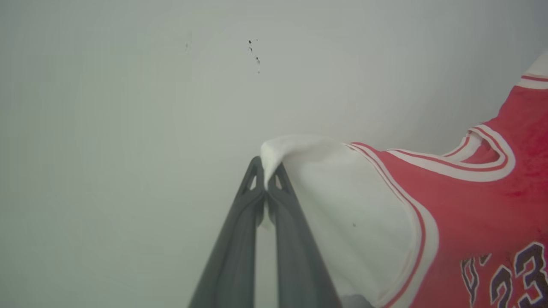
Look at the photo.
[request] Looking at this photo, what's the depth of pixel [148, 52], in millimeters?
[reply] ~370 millimeters
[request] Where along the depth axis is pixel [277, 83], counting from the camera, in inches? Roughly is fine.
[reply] ~18 inches
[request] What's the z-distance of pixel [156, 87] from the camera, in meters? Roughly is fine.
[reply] ~0.37 meters
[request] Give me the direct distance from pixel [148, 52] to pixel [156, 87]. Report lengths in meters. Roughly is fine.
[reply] ~0.06 meters
